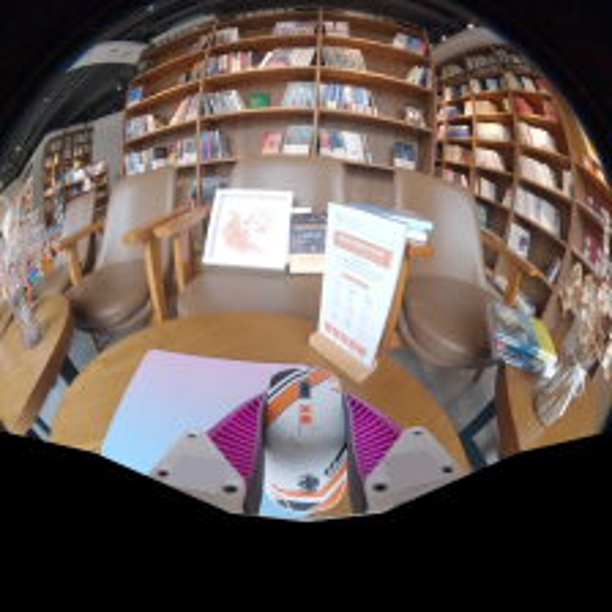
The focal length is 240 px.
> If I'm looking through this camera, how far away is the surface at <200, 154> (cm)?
It's about 140.3 centimetres away.
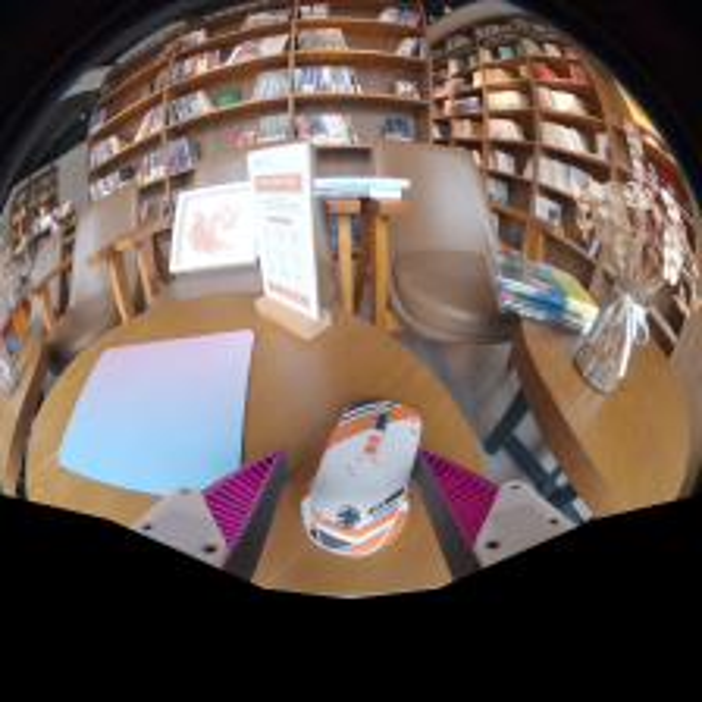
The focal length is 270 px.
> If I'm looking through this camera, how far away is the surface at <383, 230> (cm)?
It's about 57.6 centimetres away.
